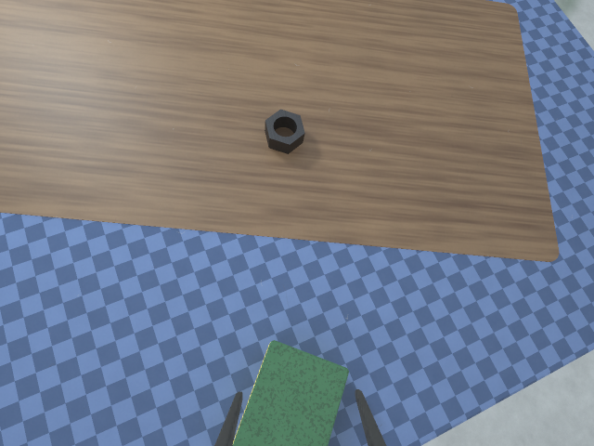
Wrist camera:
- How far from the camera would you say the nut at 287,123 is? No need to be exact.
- roughly 360 millimetres
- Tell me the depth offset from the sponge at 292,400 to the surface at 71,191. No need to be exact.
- roughly 62 millimetres
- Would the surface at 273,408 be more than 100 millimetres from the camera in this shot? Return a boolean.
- true
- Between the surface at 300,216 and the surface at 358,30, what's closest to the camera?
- the surface at 300,216
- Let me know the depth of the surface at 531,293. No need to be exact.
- roughly 338 millimetres
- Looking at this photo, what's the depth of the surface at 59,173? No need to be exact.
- roughly 329 millimetres
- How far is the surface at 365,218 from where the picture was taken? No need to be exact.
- roughly 344 millimetres
